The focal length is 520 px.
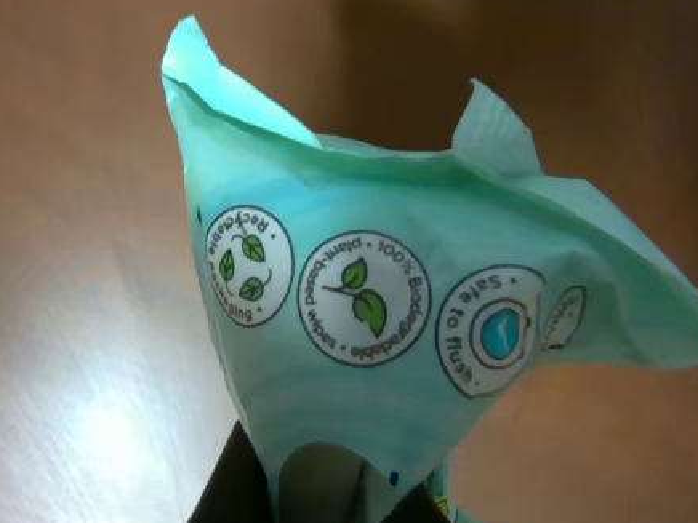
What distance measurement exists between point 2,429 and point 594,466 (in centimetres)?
19.6

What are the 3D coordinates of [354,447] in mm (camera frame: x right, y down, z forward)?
(1, 25, 70)

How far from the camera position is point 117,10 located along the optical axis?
14.3 cm

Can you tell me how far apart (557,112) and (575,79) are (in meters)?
0.011

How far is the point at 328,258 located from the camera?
0.073 metres

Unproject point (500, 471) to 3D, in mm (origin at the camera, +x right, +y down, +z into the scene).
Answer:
(50, 71, 178)

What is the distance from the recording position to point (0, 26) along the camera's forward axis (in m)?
0.139

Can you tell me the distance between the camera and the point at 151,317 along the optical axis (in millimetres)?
155

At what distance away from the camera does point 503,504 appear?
0.180 metres

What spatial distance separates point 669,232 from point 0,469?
22.8 centimetres

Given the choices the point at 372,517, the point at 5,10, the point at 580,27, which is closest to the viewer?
the point at 372,517

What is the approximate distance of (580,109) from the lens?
16.6 centimetres

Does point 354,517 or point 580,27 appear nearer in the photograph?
point 354,517

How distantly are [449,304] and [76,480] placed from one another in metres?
0.149

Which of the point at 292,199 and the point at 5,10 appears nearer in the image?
the point at 292,199

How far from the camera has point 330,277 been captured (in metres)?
0.073

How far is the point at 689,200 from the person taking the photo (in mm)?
175

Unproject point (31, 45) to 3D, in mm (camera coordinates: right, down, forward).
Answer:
(-91, -62, 140)

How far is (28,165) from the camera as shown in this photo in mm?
144

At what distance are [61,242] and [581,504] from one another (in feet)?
0.630

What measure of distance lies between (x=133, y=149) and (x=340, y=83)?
0.210ft

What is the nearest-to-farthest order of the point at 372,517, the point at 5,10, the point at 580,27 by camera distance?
the point at 372,517
the point at 5,10
the point at 580,27
